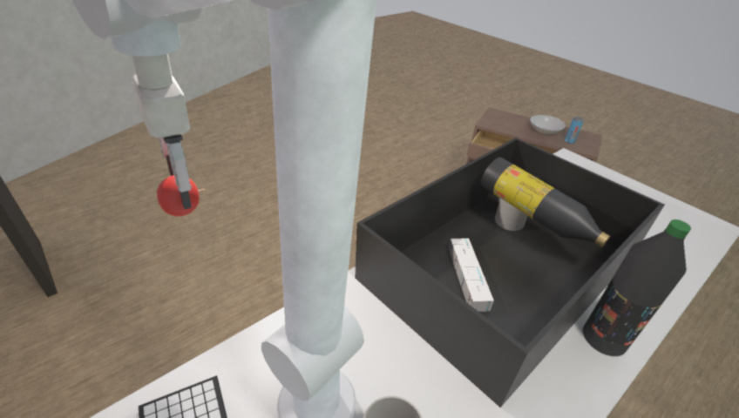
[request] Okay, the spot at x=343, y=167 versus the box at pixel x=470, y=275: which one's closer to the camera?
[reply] the spot at x=343, y=167
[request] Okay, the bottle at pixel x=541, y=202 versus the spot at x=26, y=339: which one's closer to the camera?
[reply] the bottle at pixel x=541, y=202
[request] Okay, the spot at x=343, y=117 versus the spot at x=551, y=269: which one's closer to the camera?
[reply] the spot at x=343, y=117
